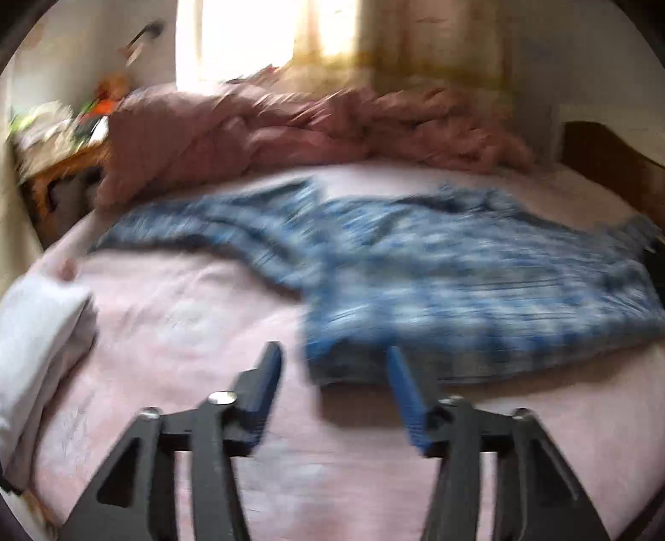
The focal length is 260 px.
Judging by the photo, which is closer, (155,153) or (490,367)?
(490,367)

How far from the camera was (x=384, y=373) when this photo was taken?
0.161 meters

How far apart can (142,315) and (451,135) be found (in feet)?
2.800

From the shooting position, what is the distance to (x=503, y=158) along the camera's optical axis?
0.804 meters

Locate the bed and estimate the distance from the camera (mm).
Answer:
(173, 303), 232 mm

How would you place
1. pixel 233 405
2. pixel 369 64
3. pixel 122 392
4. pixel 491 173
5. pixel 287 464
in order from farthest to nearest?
pixel 369 64, pixel 491 173, pixel 122 392, pixel 287 464, pixel 233 405

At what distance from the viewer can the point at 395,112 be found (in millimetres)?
660

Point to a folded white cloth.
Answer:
(41, 328)

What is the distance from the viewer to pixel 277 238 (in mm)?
302

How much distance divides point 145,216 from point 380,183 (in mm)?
477

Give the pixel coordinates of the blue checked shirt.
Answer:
(420, 277)

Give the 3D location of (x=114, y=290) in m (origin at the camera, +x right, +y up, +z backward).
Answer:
(-0.270, -0.022, -0.240)

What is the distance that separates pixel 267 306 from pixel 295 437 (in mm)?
127

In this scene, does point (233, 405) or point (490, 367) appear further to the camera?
point (490, 367)

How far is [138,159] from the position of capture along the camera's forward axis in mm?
409

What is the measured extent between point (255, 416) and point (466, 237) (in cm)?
38.3

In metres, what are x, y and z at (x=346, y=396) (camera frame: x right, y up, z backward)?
(0.010, -0.087, -0.167)

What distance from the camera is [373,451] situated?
5.25 inches

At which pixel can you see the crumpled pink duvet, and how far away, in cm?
[258, 132], 57.7 cm

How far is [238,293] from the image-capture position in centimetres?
25.0

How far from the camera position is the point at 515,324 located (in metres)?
0.176
